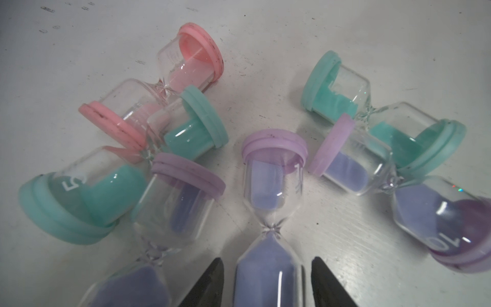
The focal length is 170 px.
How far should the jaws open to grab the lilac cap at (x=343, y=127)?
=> 1.1 centimeters
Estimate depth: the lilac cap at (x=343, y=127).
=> 10.6 centimeters
